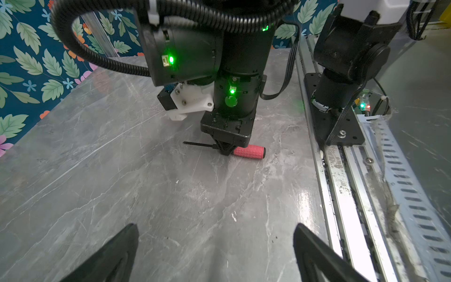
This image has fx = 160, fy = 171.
(1) Find a metal rail. Give the pixel, then the depth in mm. Don't guess: give 'null' if it isn't shown.
Solution: x=341, y=170, 255 millimeters
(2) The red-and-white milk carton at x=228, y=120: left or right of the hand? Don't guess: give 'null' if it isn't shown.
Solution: null
